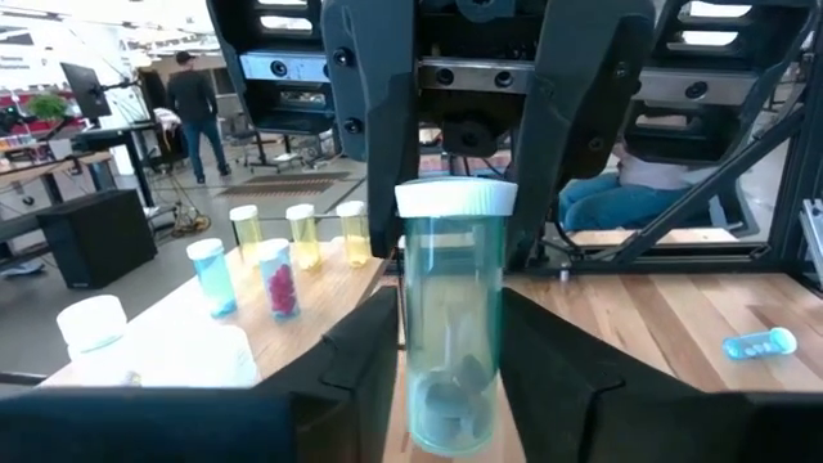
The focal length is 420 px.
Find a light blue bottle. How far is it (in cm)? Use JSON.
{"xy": [776, 341], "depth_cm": 43.9}
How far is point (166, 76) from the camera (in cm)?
433.0
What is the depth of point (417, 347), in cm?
9.9
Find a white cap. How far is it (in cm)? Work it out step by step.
Location: (444, 197)
Edges: (396, 197), (515, 195)
Span in pixels = sqrt((515 - 396)^2 + (197 - 195)^2) = 119 px
True span: about 2.8 cm
Distance = focal length * true span / span in pixels = 420 * 2.8 / 119 = 9.9 cm
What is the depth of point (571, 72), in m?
0.101
